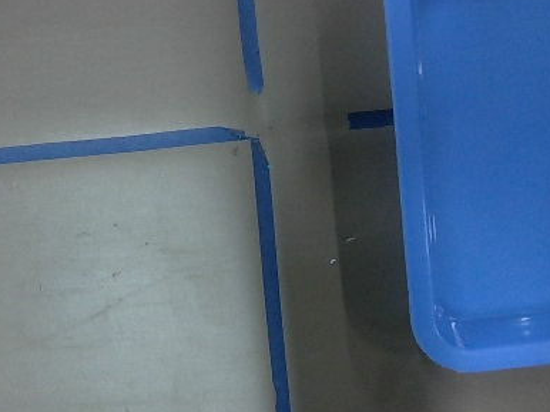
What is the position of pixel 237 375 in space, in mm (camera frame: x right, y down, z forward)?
(-25, 113, 434)

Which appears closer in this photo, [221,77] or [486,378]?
[221,77]

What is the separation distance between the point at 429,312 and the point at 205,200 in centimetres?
15.3

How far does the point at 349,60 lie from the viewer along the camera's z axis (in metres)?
0.404

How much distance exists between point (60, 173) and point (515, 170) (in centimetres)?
28.3

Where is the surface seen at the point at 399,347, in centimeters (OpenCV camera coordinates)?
(8.1, 9.2, 43.4)

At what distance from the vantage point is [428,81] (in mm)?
407

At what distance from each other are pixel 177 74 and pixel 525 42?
0.209 meters

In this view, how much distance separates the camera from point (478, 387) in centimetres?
44.0

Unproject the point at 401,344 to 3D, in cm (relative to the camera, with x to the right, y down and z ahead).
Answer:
(8.2, 9.0, 43.4)

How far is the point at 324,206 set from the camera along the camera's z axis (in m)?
0.418

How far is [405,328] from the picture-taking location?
1.418ft

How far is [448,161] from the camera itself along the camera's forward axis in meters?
0.416

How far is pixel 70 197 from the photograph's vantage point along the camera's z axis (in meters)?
0.412

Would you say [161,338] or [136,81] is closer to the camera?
[136,81]

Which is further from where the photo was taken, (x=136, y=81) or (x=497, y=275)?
(x=497, y=275)

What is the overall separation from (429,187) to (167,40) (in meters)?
0.185

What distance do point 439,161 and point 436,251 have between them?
57mm

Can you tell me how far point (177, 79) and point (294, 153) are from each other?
0.278ft

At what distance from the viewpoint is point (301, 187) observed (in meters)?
0.416

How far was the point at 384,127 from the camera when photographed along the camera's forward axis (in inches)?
16.18
